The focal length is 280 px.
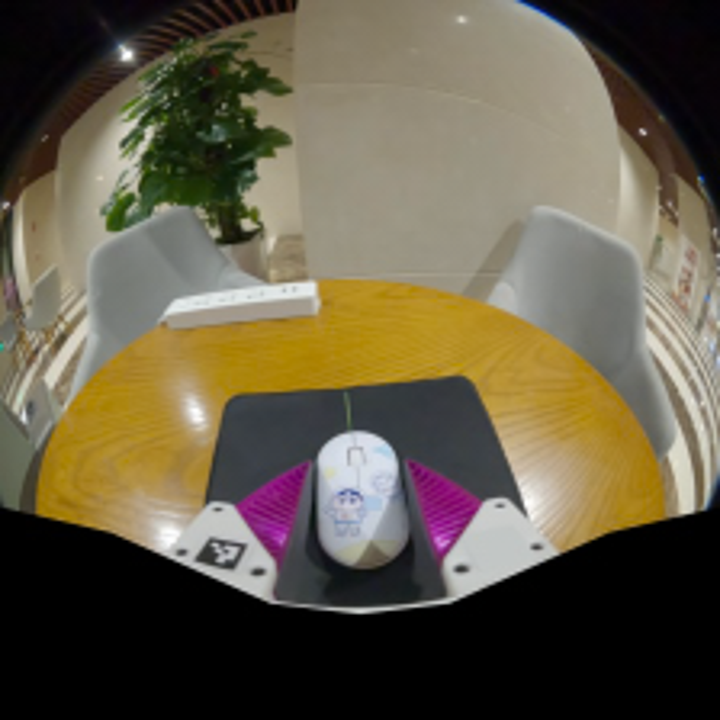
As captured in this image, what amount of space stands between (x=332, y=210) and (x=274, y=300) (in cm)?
48.9

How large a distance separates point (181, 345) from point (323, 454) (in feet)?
0.867

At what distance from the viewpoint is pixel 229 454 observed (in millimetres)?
209

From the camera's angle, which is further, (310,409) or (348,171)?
(348,171)

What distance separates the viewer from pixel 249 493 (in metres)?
0.184

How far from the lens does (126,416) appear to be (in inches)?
9.13

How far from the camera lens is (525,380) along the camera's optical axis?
0.268 metres

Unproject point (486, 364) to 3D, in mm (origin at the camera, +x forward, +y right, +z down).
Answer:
(287, 138, 6)

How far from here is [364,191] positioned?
26.40 inches

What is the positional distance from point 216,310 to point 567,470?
0.442m

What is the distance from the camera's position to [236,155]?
2.745 ft

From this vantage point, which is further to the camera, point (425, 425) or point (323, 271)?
point (323, 271)

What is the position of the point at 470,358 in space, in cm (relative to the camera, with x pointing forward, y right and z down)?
(29.5, 12.2, -0.1)

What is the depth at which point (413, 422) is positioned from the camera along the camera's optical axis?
0.234 m

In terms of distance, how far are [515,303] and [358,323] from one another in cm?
58.9

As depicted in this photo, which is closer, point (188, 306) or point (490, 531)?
point (490, 531)

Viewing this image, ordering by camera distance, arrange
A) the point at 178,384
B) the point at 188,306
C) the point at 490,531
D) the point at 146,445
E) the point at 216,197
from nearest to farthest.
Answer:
1. the point at 490,531
2. the point at 146,445
3. the point at 178,384
4. the point at 188,306
5. the point at 216,197

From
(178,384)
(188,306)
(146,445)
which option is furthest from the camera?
(188,306)

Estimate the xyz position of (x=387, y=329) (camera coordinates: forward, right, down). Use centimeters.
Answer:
(33.5, 3.2, -3.5)

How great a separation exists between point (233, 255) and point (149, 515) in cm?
155.6

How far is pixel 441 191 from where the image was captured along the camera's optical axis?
69.1 centimetres

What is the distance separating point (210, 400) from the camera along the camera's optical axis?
10.06 inches

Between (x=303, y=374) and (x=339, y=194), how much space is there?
0.601 metres
